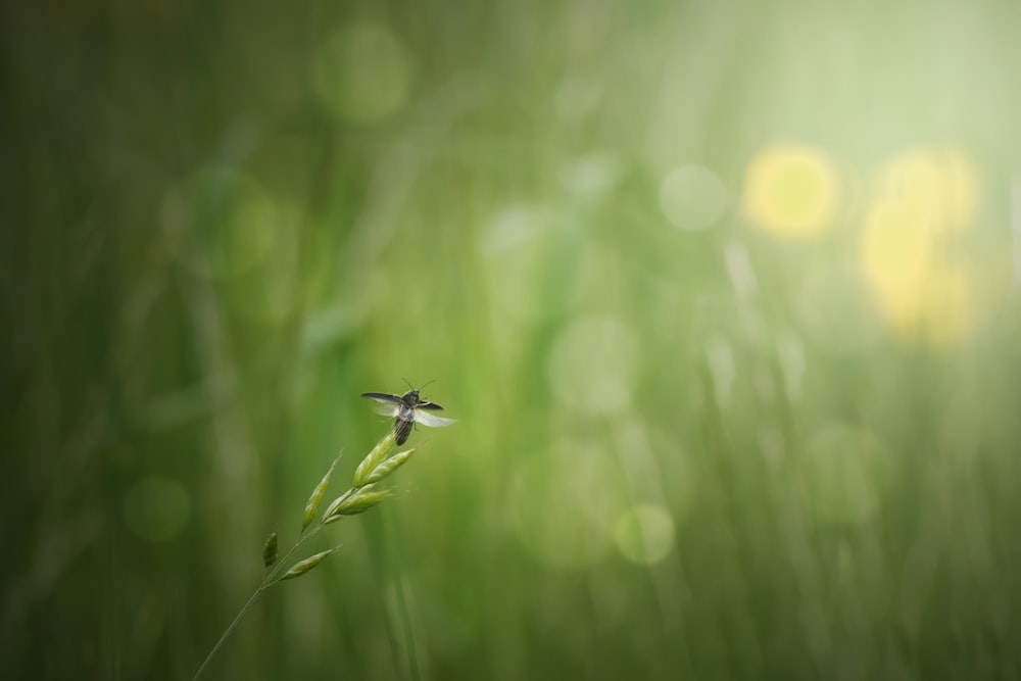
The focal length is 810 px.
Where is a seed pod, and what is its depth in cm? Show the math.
Pixel: (317, 496)
Edges: (302, 529), (338, 454)
Apparent size = sqrt((338 - 302)^2 + (529 - 454)^2) = 83 px
Actual size ≈ 1.4 cm
Distance = focal length * actual size / apparent size = 810 * 1.4 / 83 = 13.7 cm
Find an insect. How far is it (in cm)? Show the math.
Pixel: (407, 411)
Edges: (361, 395), (453, 422)
Apparent size = sqrt((453 - 361)^2 + (422 - 395)^2) = 96 px
Actual size ≈ 1.8 cm
Distance = focal length * actual size / apparent size = 810 * 1.8 / 96 = 15.2 cm
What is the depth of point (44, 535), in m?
0.23
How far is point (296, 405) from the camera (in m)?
0.22
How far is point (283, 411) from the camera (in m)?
0.22
